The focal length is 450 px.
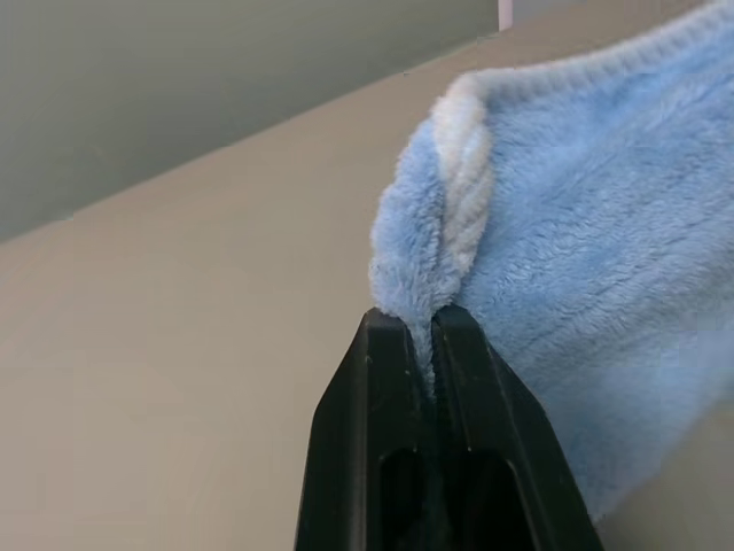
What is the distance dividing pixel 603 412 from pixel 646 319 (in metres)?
0.022

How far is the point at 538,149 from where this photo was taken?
3.67 inches

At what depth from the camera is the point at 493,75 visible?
3.34 inches

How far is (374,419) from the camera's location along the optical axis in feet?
0.208

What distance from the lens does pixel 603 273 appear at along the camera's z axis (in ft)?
0.307

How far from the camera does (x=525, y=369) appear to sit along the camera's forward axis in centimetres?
9.2

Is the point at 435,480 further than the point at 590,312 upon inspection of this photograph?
No

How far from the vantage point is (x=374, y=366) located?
0.071 meters

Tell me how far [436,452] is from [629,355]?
5.5cm

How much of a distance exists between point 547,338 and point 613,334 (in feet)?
0.049

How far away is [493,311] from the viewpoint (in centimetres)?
9.2

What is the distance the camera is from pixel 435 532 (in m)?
0.064

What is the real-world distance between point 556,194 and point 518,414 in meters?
0.050

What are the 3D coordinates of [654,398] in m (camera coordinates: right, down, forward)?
(0.065, 0.027, 0.101)

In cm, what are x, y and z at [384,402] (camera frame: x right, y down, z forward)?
(0.3, 1.8, 6.6)

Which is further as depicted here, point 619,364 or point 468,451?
point 619,364

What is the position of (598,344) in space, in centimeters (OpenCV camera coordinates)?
(4.9, 1.4, 9.5)

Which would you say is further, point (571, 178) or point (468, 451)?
point (571, 178)

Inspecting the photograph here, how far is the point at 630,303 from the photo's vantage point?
9.4 centimetres

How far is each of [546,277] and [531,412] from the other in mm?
35
